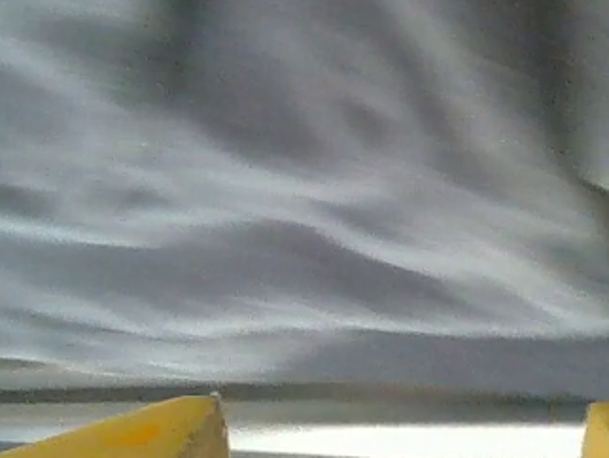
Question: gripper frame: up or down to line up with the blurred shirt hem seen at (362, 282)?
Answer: down

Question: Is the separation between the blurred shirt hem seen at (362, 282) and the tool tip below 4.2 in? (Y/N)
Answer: Y

